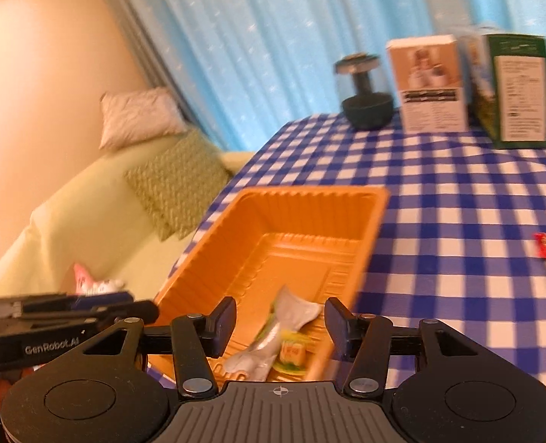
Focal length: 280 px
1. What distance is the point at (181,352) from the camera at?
69mm.
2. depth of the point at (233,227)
392mm.
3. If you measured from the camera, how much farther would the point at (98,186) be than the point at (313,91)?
159mm.
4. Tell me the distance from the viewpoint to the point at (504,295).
207mm.
